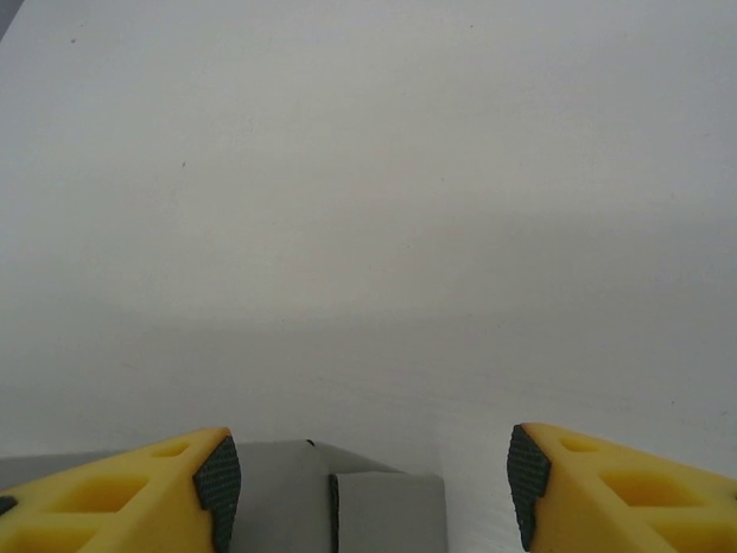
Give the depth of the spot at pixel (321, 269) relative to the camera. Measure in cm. 25.4 centimeters
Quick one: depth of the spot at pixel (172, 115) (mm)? 361 millimeters
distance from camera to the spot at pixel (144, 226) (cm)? 32.6 centimeters
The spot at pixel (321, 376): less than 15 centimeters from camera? no
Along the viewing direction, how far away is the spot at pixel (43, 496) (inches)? 2.6 inches
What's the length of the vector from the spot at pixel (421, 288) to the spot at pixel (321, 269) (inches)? 2.3 inches
